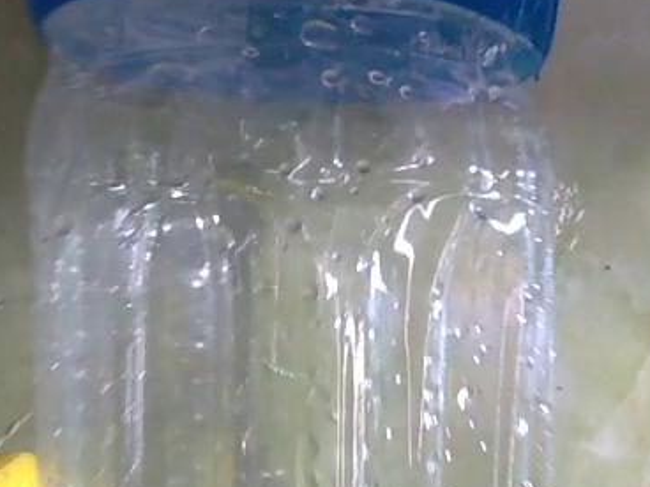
### Determine whether point <30, 480> or the blue-labelled bottle seen at <297, 336> is closer to the camera.
point <30, 480>

### Is it point <514, 53> or point <391, 464> that's closer to the camera?
point <514, 53>

### For this image, determine the depth of point <557, 101>. [metres]
0.129

